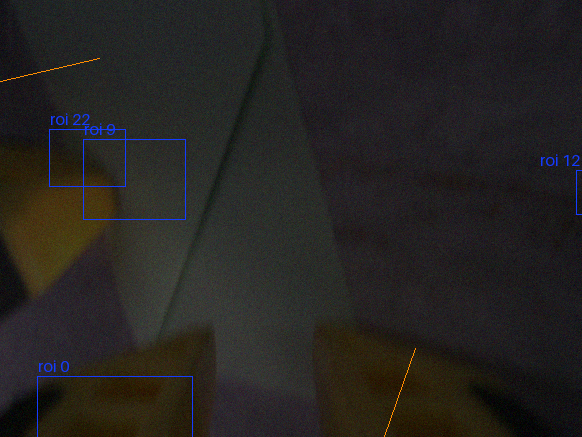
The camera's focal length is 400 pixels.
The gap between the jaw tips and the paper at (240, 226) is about 31 millimeters.
